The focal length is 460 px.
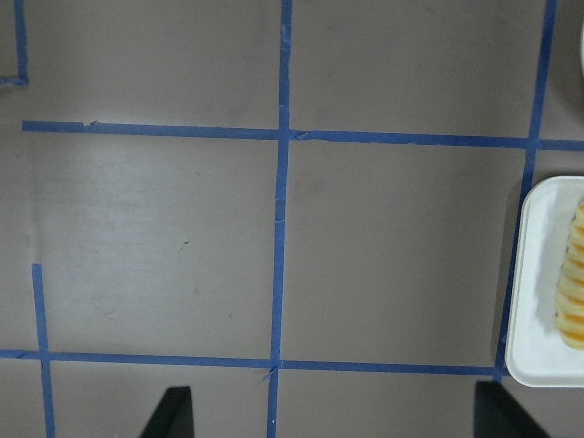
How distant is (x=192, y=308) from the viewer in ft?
1.562

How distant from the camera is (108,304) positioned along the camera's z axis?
0.475m

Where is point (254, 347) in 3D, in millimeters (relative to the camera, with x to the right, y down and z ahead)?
(-39, 135, 484)

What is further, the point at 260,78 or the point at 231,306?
the point at 231,306

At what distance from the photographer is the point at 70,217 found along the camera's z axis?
457mm

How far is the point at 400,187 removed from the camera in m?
0.450

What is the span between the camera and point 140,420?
0.502 meters

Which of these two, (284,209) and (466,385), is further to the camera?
(466,385)

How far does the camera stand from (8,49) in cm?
42.9

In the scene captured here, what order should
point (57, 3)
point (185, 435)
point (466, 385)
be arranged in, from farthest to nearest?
point (466, 385)
point (57, 3)
point (185, 435)

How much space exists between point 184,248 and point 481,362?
0.332m

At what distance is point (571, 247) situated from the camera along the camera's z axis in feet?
1.445

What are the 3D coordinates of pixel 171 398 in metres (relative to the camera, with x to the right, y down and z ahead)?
(-0.036, 0.053, 0.136)

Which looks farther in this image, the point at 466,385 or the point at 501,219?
the point at 466,385

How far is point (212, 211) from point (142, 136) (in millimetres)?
96

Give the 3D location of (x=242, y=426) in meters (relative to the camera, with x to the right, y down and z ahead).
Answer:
(-0.054, 0.227, 0.503)

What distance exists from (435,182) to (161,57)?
282 mm

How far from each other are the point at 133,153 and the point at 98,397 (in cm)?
26.5

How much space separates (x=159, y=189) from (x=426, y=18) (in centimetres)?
29.3

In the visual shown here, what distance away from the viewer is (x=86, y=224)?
458 mm

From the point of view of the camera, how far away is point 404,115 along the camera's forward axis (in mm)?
436

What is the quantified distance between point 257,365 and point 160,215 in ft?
0.611

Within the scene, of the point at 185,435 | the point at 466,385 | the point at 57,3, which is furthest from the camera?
the point at 466,385
